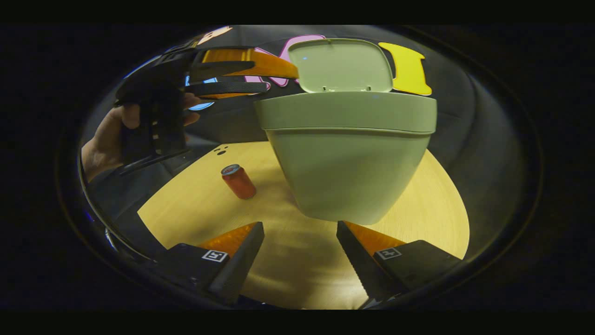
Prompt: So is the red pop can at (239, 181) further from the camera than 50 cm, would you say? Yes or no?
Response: No.

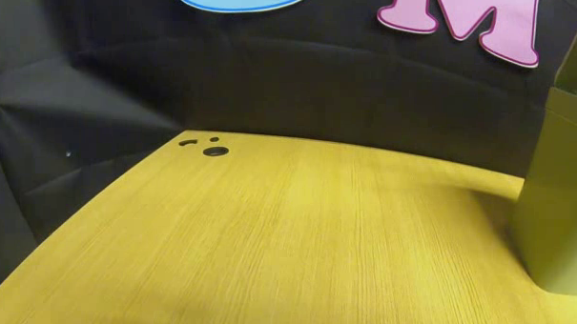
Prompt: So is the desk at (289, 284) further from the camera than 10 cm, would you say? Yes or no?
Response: Yes.

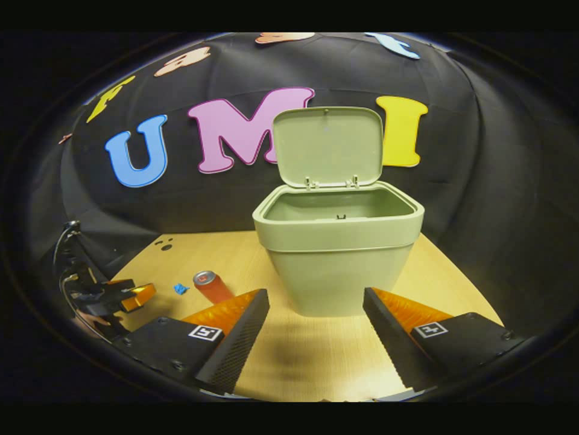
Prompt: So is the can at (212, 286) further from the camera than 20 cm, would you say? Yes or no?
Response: Yes.

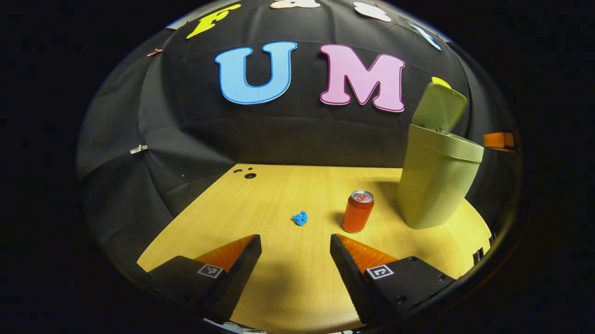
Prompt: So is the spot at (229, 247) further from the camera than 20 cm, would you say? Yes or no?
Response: No.

